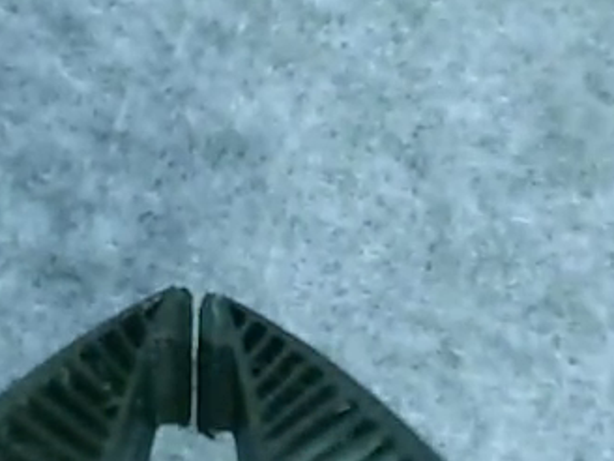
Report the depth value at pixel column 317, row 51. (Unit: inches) ~5.4 in
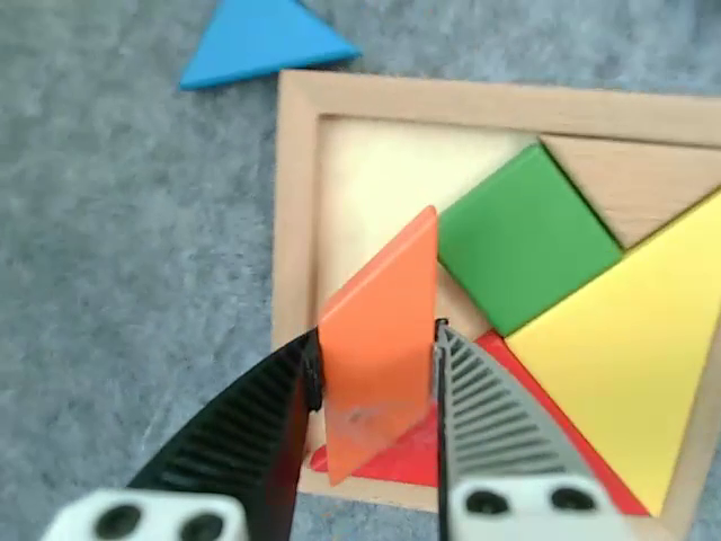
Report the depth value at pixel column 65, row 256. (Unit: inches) ~6.1 in
